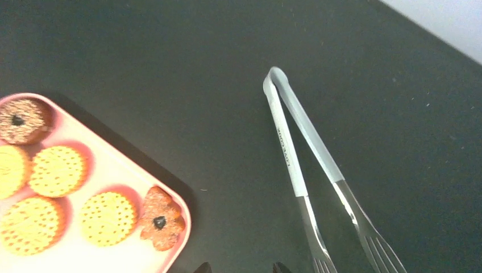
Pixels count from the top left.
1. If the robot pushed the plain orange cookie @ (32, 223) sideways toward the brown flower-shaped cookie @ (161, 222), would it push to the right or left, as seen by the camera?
right
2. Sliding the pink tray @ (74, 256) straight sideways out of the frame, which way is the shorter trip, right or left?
left
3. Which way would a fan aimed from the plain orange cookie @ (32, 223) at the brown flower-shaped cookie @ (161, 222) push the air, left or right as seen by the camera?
right
